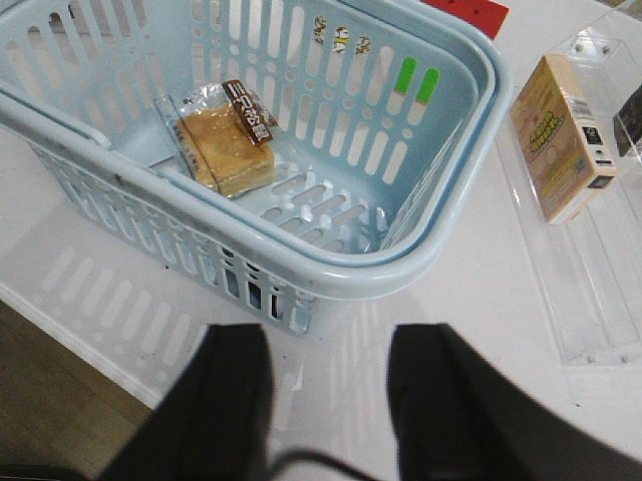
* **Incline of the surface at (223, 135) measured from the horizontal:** 11 deg
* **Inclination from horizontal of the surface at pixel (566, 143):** 89 deg
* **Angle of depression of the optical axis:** 59 deg
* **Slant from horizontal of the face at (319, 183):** 3 deg
